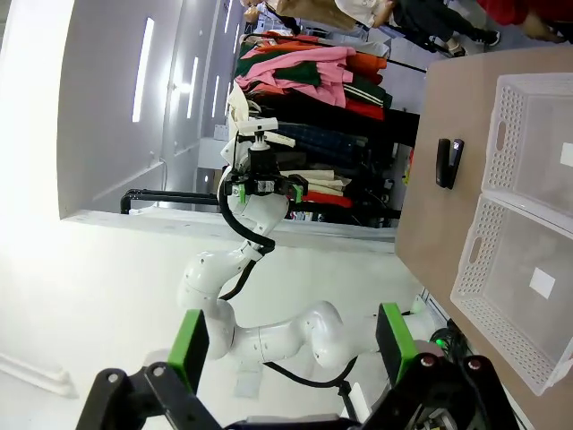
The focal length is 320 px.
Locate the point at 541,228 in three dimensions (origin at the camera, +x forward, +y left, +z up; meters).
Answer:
(0.418, -0.418, -0.014)

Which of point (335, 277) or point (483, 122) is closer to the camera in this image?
point (483, 122)

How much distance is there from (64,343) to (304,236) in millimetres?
1742

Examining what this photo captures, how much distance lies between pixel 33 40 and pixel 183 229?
142.0 cm

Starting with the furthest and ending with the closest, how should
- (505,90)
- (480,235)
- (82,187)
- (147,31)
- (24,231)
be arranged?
(147,31)
(82,187)
(24,231)
(480,235)
(505,90)

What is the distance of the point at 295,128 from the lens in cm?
183.1

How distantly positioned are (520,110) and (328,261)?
5.007 feet

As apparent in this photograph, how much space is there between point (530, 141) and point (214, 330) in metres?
0.813

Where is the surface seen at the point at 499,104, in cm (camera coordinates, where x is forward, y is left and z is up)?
(44.8, -36.3, 19.9)

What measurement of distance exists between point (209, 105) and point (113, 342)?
3.983 meters

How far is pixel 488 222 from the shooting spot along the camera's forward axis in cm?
51.2

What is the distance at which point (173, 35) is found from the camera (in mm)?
2898

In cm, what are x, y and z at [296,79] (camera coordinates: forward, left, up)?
(164.0, -5.1, 76.1)

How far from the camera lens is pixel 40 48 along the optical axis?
1.193m

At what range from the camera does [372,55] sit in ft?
5.540

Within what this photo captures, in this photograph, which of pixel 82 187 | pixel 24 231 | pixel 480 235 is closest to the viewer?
pixel 480 235

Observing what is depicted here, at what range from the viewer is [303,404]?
1.902 m

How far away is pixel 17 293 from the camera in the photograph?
59.30 inches

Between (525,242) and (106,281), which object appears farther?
(106,281)

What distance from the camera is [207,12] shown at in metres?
3.766

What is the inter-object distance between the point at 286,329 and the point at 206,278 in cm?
27.5

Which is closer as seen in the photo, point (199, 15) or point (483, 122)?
point (483, 122)

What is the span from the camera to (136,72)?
7.519 feet
